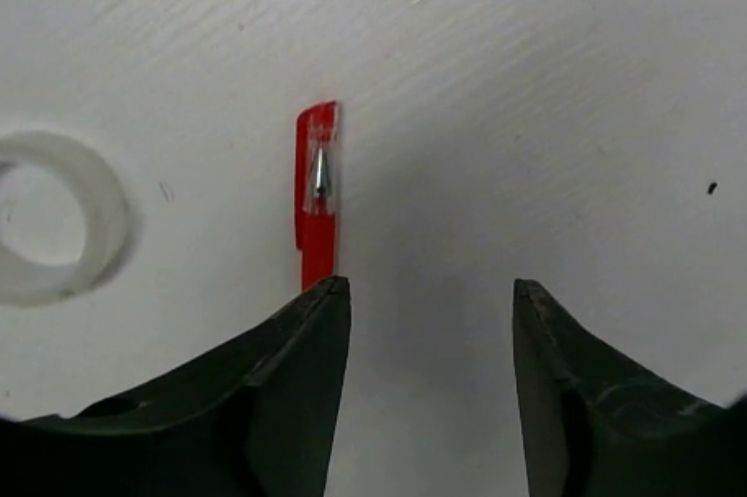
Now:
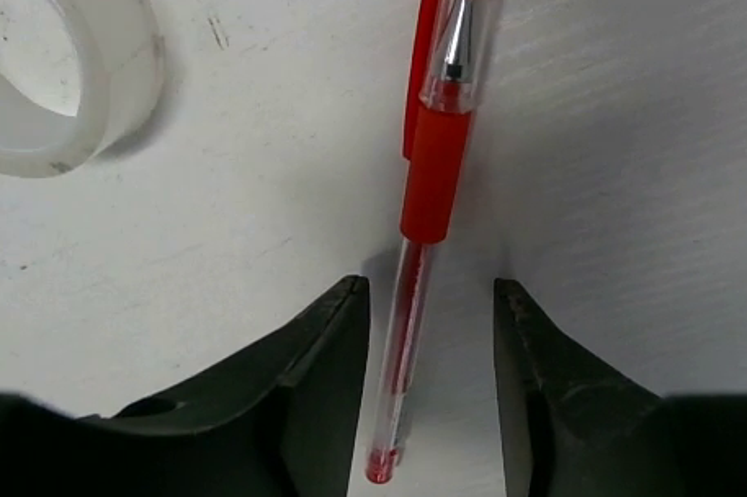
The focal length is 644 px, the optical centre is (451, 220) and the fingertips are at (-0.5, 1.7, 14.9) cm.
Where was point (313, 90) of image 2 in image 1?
[232, 218]
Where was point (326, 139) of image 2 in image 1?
[242, 248]
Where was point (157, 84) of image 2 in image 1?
[125, 230]
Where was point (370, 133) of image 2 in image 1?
[272, 239]
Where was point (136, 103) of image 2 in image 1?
[115, 243]
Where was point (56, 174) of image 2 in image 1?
[62, 299]
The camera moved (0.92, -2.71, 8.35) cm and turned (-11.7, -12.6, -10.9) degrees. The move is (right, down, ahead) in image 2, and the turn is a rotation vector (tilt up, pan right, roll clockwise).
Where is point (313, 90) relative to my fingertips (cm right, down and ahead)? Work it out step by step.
In image 1: (232, 218)
Lens distortion: small
With the camera's turn undone = (232, 218) rotated by (11.7, 12.6, 10.9) degrees = (394, 60)
Parallax in x = 394 - 313 = 81 px
Pixels from centre = 394 - 451 = -57 px
Depth = (focal length · move right - pixels from centre · move ahead) / parallax = (644 · 0.92 - (-57) · 8.35) / 81 = (592.48 - (-475.95)) / 81 = 1068.43 / 81 = 13.2 cm
Right of the camera = (x - centre x) · depth / focal length = (313 - 451) · 13.2 / 644 = -2.8 cm
Down from the camera = (y - centre y) · depth / focal length = (90 - 220) · 13.2 / 644 = -2.7 cm
From the fingertips = (right, down, depth) - fingertips = (-2.8, -2.7, 13.2) - (-0.5, 1.7, 14.9) = (-2.3, -4.4, -1.7) cm
Between the fingers? no
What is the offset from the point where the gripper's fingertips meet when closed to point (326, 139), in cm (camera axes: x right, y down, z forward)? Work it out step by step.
In image 1: (242, 248)
Lens distortion: small
With the camera's turn undone = (242, 248) rotated by (11.7, 12.6, 10.9) degrees = (399, 92)
Parallax in x = 399 - 326 = 73 px
Pixels from centre = 399 - 451 = -52 px
Depth = (focal length · move right - pixels from centre · move ahead) / parallax = (644 · 0.92 - (-52) · 8.35) / 73 = (592.48 - (-434.2)) / 73 = 1026.68 / 73 = 14.1 cm
Right of the camera = (x - centre x) · depth / focal length = (326 - 451) · 14.1 / 644 = -2.7 cm
Down from the camera = (y - centre y) · depth / focal length = (139 - 220) · 14.1 / 644 = -1.8 cm
From the fingertips = (right, down, depth) - fingertips = (-2.7, -1.8, 14.1) - (-0.5, 1.7, 14.9) = (-2.2, -3.5, -0.8) cm
Between the fingers? no
